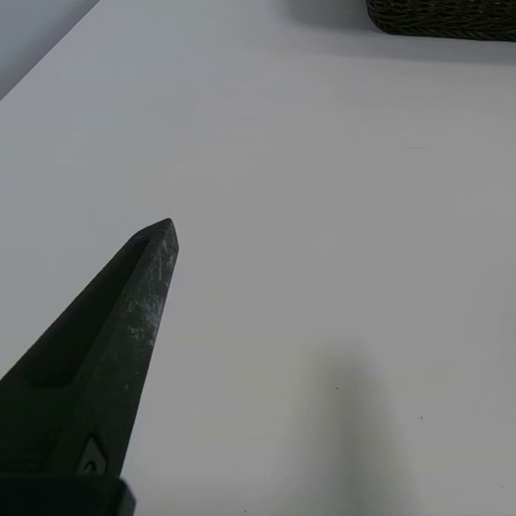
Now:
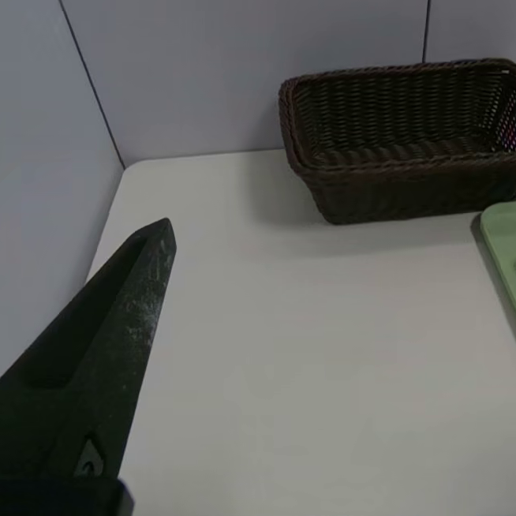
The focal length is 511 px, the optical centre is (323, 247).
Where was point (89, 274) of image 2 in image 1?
[61, 41]
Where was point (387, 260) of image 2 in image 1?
[460, 70]
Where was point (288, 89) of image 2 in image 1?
out of view
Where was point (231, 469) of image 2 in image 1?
[213, 244]
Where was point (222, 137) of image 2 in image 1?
out of view
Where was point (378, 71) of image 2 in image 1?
out of view
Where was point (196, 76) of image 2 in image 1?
out of view
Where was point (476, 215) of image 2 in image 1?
out of view
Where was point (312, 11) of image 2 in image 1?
out of view
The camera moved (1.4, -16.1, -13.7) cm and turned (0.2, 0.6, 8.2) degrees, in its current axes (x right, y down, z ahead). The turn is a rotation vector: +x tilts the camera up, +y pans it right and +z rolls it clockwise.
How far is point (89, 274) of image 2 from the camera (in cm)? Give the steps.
In image 1: (61, 41)
Lens distortion: small
Without the rotation = (61, 41) rotated by (-0.2, -0.6, -8.2) degrees = (28, 82)
Disparity in y = 82 − 274 = -192 px
Pixels from centre = 82 − 247 = -165 px
Depth = (focal length × move down − pixels from centre × move ahead) ÷ disparity = (511 × (-16.1) − (-165) × (-13.7)) ÷ (-192) = (-8227.1 − 2260.5) ÷ (-192) = -10487.6 ÷ (-192) = 54.6 cm
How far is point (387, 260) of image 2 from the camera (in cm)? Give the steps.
In image 1: (460, 70)
Lens distortion: small
Without the rotation = (460, 70) rotated by (-0.2, -0.6, -8.2) degrees = (428, 55)
Disparity in y = 55 − 260 = -205 px
Pixels from centre = 55 − 247 = -192 px
Depth = (focal length × move down − pixels from centre × move ahead) ÷ disparity = (511 × (-16.1) − (-192) × (-13.7)) ÷ (-205) = (-8227.1 − 2630.4) ÷ (-205) = -10857.5 ÷ (-205) = 53.0 cm
